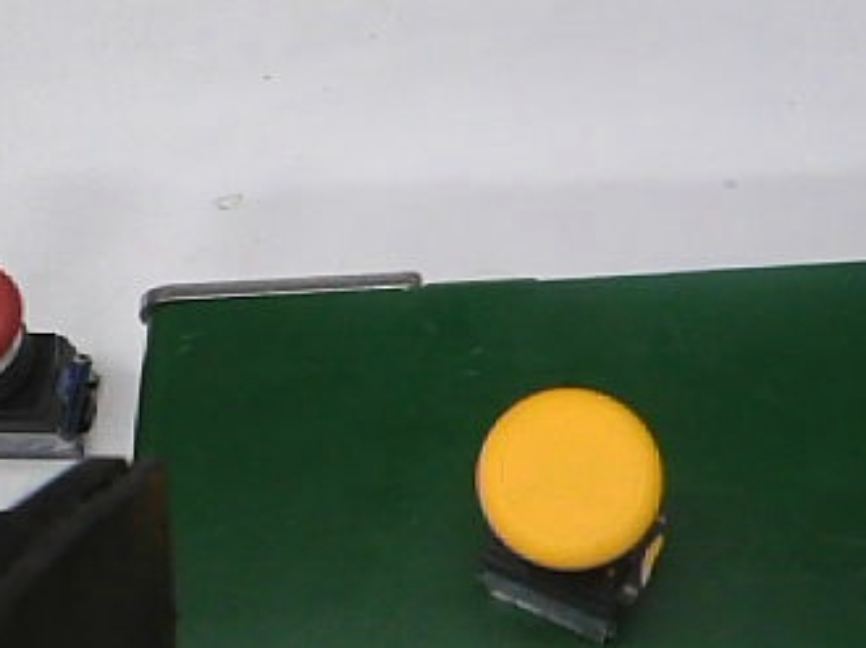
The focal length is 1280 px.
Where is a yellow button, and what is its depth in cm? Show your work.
Position in the image: (568, 463)
Edges: (478, 480), (662, 480)
Apparent size = 662 − 478 = 184 px
Physical size ≈ 4.1 cm
Depth = focal length × physical size ÷ apparent size = 1280 × 4.1 ÷ 184 = 28.5 cm
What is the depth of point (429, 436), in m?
0.344
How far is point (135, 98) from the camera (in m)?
0.480
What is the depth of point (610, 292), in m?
0.363
